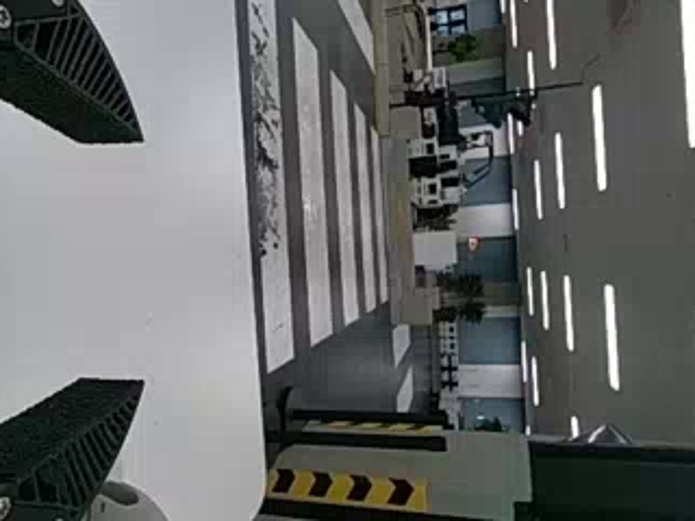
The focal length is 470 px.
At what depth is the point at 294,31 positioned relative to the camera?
3146 mm

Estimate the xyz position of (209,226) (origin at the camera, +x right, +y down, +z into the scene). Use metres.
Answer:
(-0.151, -0.037, 0.504)

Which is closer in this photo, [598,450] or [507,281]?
[598,450]

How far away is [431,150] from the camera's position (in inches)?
351.59

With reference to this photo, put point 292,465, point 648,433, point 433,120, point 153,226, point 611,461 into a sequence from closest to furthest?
point 153,226 < point 611,461 < point 292,465 < point 648,433 < point 433,120

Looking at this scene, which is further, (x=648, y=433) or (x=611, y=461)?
(x=648, y=433)

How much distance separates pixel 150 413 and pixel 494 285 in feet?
41.932

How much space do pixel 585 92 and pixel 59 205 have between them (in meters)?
7.273

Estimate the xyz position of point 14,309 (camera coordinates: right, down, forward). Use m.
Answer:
(-0.206, 0.030, 0.274)

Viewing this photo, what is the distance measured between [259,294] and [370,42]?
4815mm

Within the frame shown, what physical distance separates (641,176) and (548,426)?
704.3cm

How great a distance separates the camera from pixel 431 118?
8775 mm

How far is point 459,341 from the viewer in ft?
41.899

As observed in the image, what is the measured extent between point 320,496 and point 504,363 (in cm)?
1113.0

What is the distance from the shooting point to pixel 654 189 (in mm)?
4431

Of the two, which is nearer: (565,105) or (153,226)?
(153,226)

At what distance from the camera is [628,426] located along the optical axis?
540.8 centimetres

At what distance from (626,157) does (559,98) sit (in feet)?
10.354

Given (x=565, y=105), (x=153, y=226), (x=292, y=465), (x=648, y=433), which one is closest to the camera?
(x=153, y=226)

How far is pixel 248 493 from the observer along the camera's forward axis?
0.557m

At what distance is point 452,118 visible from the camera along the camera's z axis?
9508 millimetres

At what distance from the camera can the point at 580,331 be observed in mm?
7367

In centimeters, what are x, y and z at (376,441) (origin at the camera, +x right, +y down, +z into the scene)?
(12.9, 82.5, 216.2)
